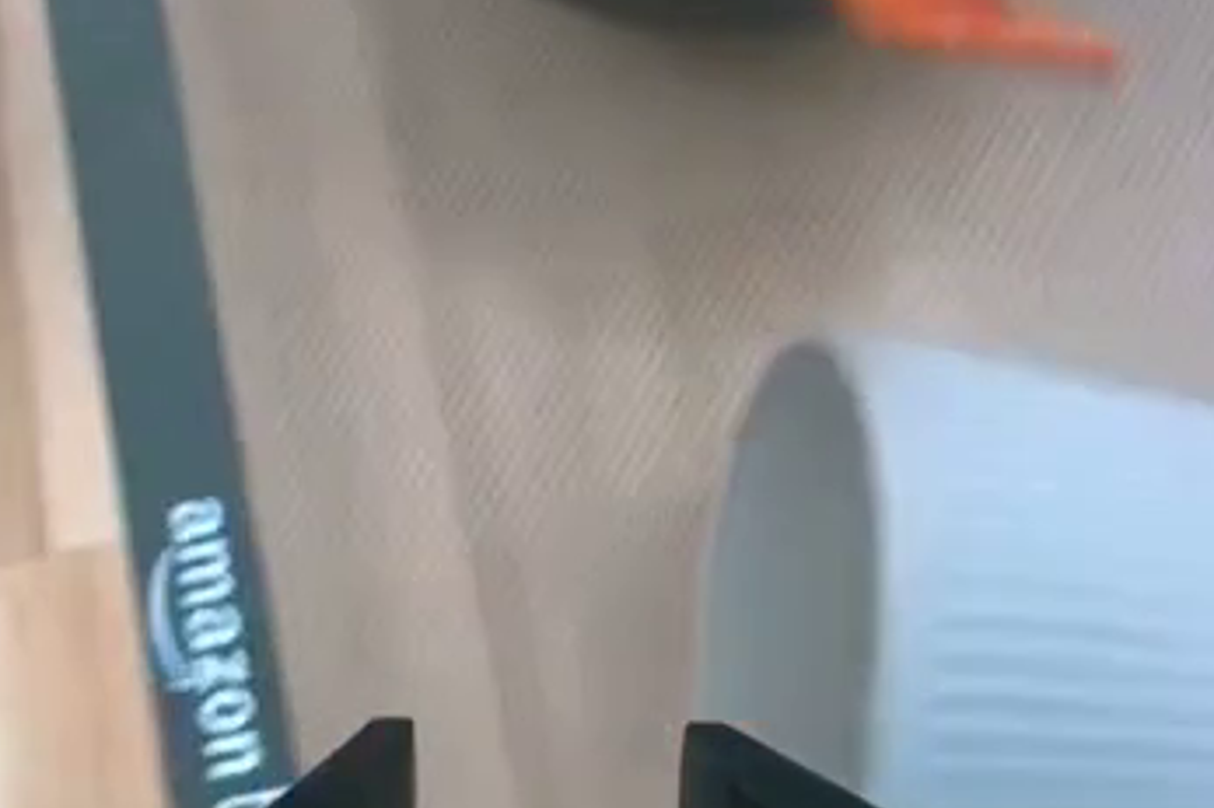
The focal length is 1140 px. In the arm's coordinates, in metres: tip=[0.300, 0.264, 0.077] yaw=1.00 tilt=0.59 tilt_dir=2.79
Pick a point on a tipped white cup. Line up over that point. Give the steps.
Tipped white cup: at (1173, 652)
Spot straight below the gripper: (583, 789)
Offset right in the picture ≈ 0.070 m
Offset up in the picture ≈ 0.014 m
Picture right, in the arm's axes = (cos(yaw), sin(yaw)) = (cos(1.00), sin(1.00)) = (0.540, 0.841)
Picture up, in the arm's axes = (-sin(yaw), cos(yaw)) = (-0.841, 0.540)
Move = offset right × picture right + offset up × picture up = 0.070 × (0.540, 0.841) + 0.014 × (-0.841, 0.540) = (0.026, 0.066) m
Target = tip + move = (0.300, 0.264) + (0.026, 0.066) = (0.326, 0.330) m
Distance to move = √(0.026² + 0.066²) = 0.071 m
Already lined up (within 0.02 m)? 0.071 ≥ 0.02, so no
